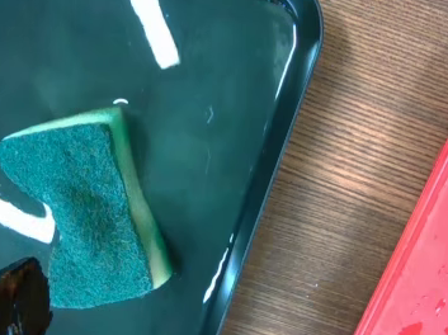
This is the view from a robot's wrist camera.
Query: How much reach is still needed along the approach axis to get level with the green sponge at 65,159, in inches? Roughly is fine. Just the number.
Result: 4
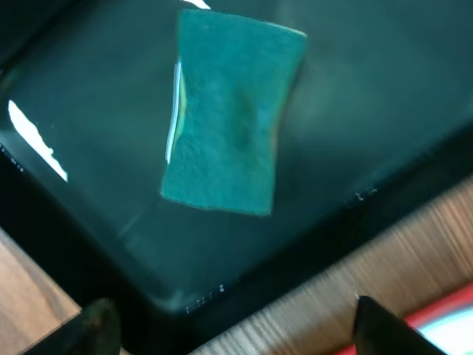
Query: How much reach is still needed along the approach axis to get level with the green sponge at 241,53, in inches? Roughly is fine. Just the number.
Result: 4
